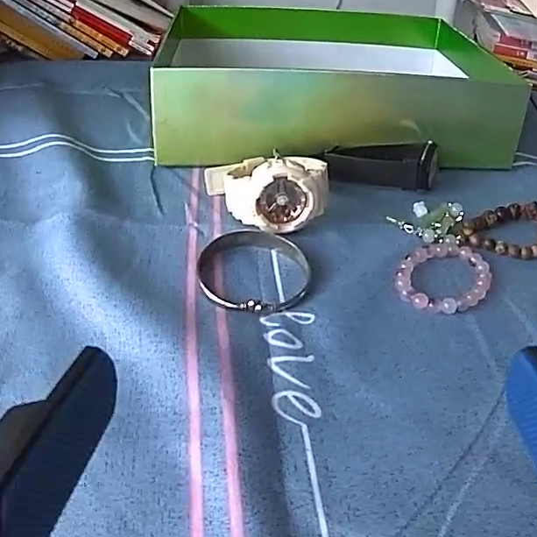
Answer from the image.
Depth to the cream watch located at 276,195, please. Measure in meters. 0.304 meters
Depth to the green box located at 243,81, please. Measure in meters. 0.340 meters
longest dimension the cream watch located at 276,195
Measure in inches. 2.3 inches
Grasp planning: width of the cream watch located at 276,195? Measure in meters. 0.041 meters
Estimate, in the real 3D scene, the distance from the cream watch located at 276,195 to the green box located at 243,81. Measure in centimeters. 8.6 centimeters
